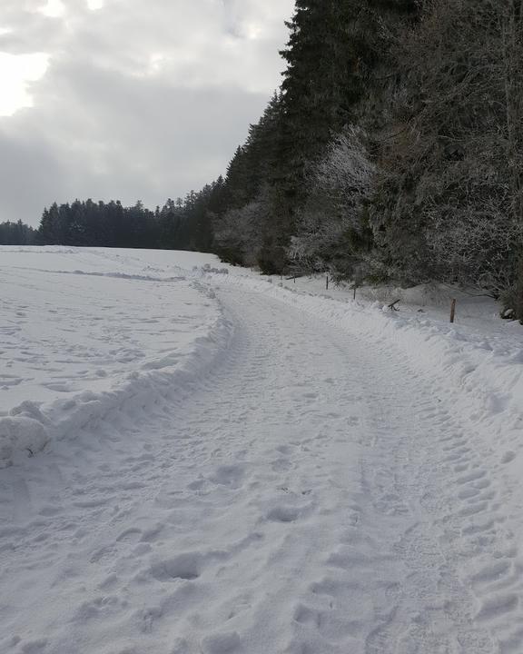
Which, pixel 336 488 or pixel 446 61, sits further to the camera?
pixel 446 61

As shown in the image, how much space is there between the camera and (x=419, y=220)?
1464 centimetres

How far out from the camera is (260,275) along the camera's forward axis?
37.7 metres

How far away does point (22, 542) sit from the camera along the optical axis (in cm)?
287

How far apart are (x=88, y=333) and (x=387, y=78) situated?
15.5 metres

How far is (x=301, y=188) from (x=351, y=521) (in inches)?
1024

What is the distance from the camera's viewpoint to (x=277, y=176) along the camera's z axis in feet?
98.1

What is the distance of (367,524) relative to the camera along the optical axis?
3254 millimetres

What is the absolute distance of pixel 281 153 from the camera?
30188 millimetres

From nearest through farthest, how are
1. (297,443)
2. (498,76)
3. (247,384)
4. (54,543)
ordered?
(54,543) → (297,443) → (247,384) → (498,76)

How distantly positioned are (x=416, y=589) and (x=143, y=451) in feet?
9.36

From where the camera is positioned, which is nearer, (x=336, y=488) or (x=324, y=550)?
(x=324, y=550)

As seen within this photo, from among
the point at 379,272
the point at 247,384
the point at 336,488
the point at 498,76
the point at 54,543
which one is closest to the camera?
the point at 54,543

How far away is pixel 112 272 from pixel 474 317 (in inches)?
978

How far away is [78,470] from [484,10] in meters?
15.6

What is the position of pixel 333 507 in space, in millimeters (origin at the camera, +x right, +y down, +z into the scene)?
(622, 1552, 3449)

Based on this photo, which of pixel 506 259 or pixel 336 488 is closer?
pixel 336 488

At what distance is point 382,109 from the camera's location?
1612 centimetres

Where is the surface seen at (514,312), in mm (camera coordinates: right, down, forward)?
(8306, -492, 13156)

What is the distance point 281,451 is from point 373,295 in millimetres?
16034

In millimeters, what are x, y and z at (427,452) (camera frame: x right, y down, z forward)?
(1894, 1437, 4578)

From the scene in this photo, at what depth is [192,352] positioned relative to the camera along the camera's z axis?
312 inches

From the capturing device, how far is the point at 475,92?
12211mm
